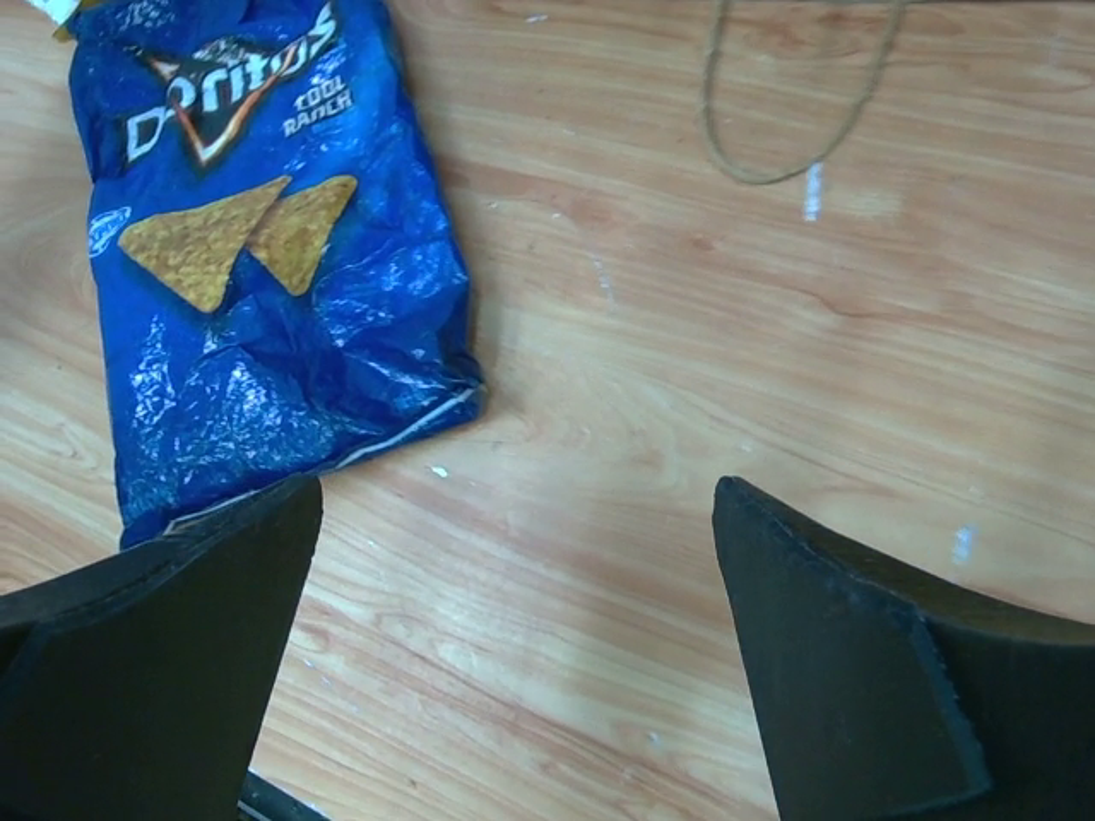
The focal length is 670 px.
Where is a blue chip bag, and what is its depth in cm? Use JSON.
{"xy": [242, 124], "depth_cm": 30.8}
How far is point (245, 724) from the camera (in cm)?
11.3
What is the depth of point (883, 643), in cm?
7.7
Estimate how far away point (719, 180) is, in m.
0.274
